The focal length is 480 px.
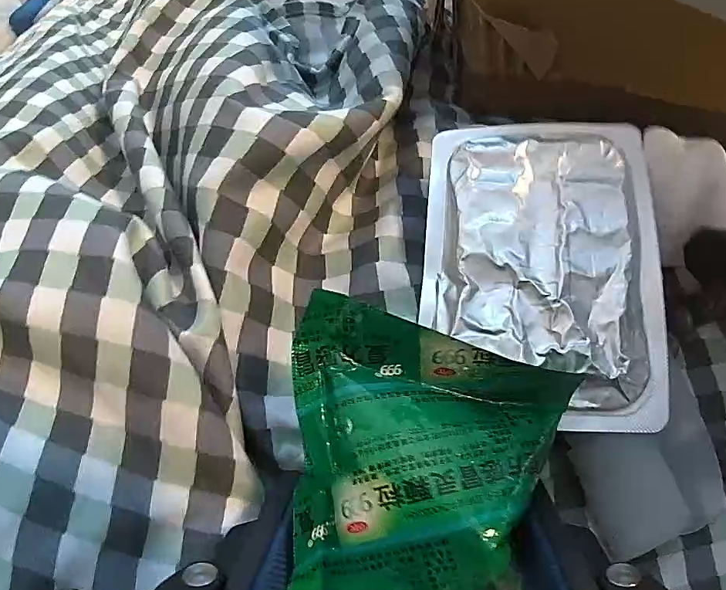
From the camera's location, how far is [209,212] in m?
0.123

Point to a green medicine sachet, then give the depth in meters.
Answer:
(413, 492), 0.088 meters

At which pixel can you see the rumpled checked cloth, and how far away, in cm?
(42, 260), 9.3 cm

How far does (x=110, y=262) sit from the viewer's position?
0.327 ft

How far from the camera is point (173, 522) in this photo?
7.9 cm

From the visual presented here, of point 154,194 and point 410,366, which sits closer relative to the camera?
point 410,366

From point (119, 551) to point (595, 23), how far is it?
0.653 ft

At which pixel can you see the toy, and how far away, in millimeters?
[714,198], 110 millimeters

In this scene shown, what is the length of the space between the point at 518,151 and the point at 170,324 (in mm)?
107

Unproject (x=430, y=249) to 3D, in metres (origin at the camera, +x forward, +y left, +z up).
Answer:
(0.133, -0.019, 0.013)

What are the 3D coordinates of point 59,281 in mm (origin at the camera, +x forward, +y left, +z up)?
(92, 69, 6)

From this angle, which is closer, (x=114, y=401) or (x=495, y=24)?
(x=114, y=401)

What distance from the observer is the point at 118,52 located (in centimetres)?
17.0

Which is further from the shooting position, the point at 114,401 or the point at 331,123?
the point at 331,123

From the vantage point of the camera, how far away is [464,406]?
0.313ft

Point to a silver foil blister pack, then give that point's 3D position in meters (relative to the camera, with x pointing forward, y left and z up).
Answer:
[544,268], at (0.115, -0.046, 0.008)

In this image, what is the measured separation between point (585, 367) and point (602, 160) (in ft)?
0.208

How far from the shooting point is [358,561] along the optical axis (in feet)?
0.283

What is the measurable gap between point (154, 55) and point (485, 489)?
8.17 inches

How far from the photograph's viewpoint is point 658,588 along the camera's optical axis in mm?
60

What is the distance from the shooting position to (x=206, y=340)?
0.361ft
